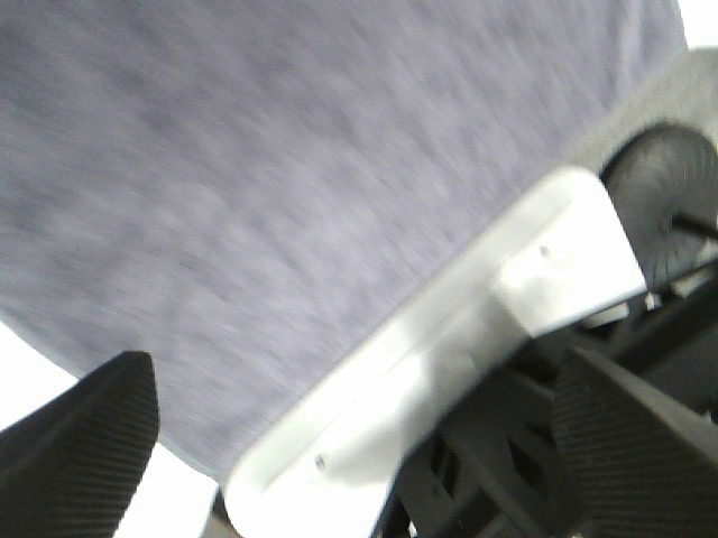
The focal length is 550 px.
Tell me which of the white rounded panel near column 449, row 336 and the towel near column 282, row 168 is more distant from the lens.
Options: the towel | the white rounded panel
the white rounded panel
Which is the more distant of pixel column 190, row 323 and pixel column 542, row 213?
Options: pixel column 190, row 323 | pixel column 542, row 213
pixel column 542, row 213
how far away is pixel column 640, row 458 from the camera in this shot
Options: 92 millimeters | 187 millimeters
92 millimeters
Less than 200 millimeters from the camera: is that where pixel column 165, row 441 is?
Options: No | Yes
No
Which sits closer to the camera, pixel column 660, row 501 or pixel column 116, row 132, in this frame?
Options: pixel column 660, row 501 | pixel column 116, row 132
pixel column 660, row 501
